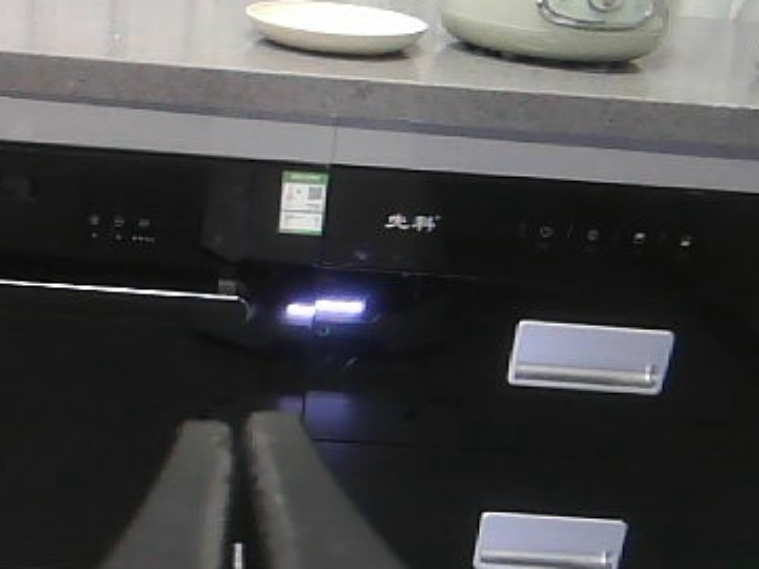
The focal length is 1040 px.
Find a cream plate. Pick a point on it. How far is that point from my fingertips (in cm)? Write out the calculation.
Where the fingertips would meet: pixel (237, 486), depth ≈ 12.0 cm
Cream plate: pixel (331, 34), depth ≈ 104.5 cm
Forward = object depth - fingertip depth = 104.5 - 12.0 = 92.5 cm
Right of the fingertips ≈ 9.6 cm
Down from the fingertips ≈ -22.3 cm
Straight-line distance = sqrt(forward^2 + right^2 + down^2) = sqrt(92.5^2 + 9.6^2 + (-22.3)^2) = 95.6 cm
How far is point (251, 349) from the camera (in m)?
1.09
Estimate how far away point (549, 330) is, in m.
1.09
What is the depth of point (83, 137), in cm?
100.5
